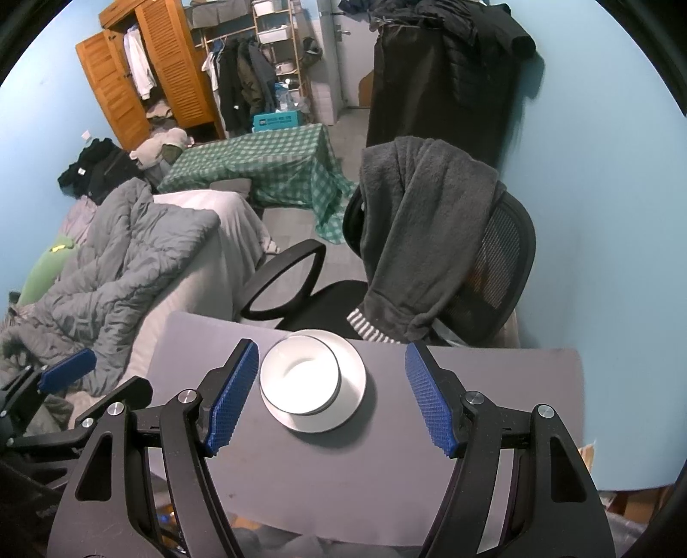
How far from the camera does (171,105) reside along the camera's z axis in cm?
157.0

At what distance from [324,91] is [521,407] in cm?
244.1

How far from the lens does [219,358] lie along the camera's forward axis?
0.47 meters

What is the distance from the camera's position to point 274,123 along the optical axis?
1.64 m

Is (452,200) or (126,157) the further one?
(126,157)

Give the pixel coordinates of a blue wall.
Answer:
(601, 215)

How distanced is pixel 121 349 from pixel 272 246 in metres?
0.96

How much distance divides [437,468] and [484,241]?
1.322ft

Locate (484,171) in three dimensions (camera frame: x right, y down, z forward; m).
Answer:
(0.256, -0.181, 0.370)

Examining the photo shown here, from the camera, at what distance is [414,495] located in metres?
0.30

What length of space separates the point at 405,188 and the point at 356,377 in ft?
1.17

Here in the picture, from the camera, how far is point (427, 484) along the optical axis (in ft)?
1.02

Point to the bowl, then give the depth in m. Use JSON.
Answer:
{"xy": [299, 376], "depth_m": 0.334}

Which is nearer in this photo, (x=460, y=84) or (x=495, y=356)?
(x=495, y=356)

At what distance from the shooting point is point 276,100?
157.0cm

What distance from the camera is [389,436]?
14.43 inches

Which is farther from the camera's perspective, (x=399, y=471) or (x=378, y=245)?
(x=378, y=245)

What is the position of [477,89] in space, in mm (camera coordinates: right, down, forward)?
(445, -583, 568)

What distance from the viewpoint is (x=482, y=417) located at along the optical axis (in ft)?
0.22
